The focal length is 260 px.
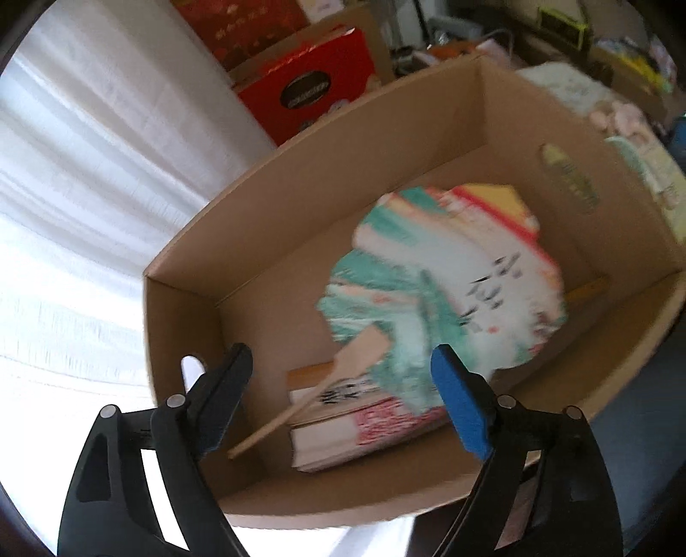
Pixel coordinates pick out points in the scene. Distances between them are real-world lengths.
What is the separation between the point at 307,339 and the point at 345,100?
0.554 m

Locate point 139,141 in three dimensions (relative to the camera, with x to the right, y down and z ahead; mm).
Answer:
(-218, -149, 197)

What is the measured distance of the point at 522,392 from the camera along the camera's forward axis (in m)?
0.156

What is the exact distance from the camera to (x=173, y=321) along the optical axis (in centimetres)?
23.2

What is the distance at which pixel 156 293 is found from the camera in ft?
0.744

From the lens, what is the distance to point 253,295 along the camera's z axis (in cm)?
28.5

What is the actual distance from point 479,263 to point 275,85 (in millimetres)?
517

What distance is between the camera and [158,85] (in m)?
0.176

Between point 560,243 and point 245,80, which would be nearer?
point 560,243

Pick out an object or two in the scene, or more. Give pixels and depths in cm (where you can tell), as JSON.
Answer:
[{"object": "open cardboard box", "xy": [325, 180]}, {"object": "book", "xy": [365, 433]}, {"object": "wooden handle", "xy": [277, 424]}, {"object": "round painted paper fan", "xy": [446, 279], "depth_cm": 19.8}]

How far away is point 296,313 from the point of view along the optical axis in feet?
0.852

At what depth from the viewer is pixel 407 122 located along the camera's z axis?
0.709 feet

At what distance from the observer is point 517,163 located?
0.216 meters

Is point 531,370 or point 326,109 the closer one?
point 531,370

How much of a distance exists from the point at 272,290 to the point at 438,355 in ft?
0.693

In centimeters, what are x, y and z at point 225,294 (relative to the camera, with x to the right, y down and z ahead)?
(-14.0, 2.0, 30.0)

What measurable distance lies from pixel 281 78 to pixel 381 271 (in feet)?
1.569
